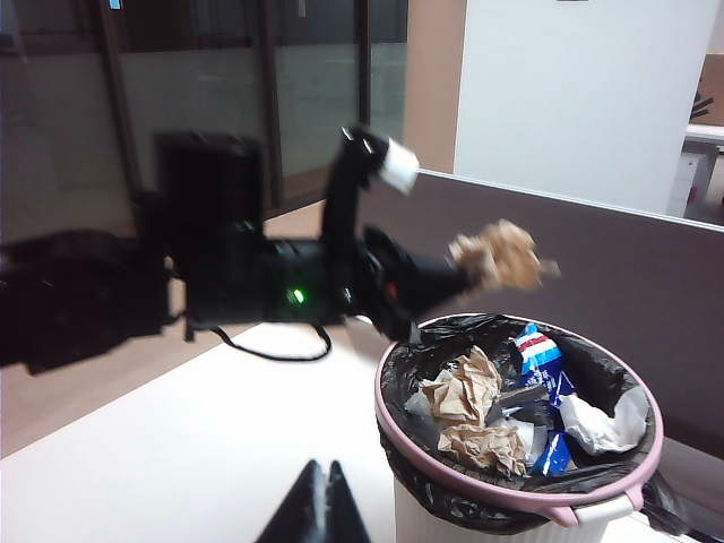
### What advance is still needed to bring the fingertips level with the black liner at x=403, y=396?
30.1 centimetres

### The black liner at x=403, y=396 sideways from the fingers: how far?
right: 3.7 centimetres

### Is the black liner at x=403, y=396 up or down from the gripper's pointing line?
down

